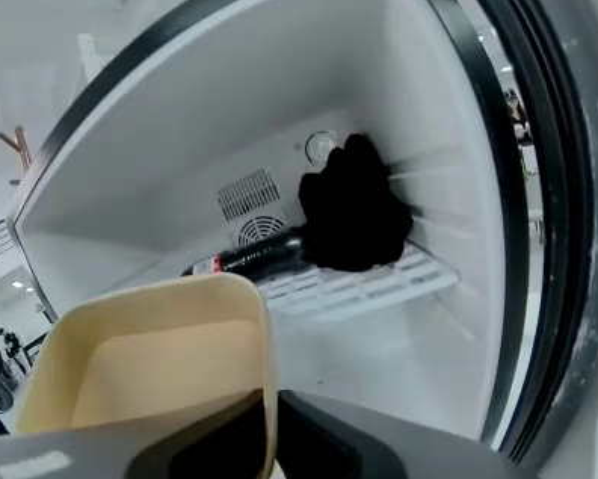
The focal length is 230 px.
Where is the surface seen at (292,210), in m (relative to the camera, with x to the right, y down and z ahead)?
(-0.009, -0.040, 0.319)

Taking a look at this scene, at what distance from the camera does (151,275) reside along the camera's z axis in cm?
30.5

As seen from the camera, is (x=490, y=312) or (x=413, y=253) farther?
(x=413, y=253)

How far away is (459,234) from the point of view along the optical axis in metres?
0.137

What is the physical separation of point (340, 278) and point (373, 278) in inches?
1.41

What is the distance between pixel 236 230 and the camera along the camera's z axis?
33.2 cm

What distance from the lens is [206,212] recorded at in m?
0.334

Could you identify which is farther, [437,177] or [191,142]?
[191,142]

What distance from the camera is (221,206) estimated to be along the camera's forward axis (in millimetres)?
331

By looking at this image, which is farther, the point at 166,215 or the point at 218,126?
the point at 166,215

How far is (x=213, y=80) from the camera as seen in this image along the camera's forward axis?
0.467ft

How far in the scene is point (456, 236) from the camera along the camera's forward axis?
141 millimetres

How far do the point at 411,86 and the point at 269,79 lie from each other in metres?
0.108

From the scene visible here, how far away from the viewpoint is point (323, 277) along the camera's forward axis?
0.240m

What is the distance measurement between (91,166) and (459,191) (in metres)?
0.272

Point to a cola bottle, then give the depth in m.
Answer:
(249,259), 0.275 m

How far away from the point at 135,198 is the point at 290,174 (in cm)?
22.3

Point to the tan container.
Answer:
(153, 369)

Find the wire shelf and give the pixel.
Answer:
[366,284]

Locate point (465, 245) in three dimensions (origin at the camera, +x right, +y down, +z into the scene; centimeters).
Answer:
(10.8, 0.1, 13.2)
